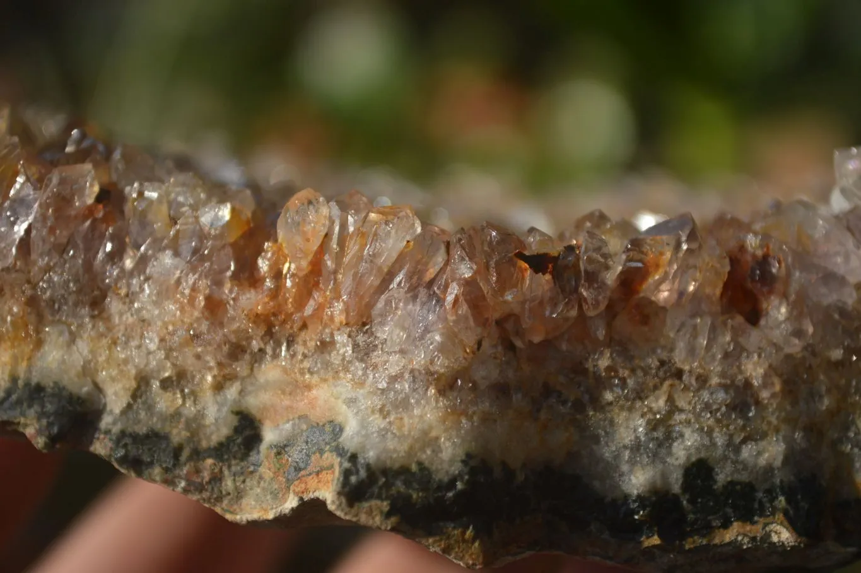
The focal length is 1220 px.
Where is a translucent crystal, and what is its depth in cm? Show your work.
Pixel: (374, 255)
Endpoints: (345, 318), (398, 207)
Size in the image = √((398 − 345)² + (318 − 207)²) = 123 px
Actual size ≈ 1.2 cm
Distance = focal length × actual size / size in the image = 1220 × 1.2 / 123 = 11.9 cm
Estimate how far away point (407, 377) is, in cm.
11.7
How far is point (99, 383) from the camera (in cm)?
12.3
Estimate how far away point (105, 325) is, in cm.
12.3
